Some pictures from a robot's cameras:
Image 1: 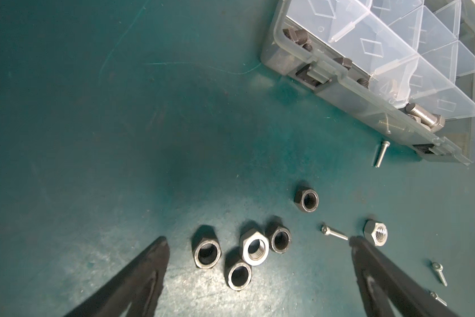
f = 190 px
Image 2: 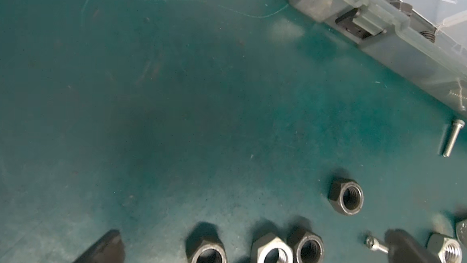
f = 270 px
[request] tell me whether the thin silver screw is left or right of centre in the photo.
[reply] right
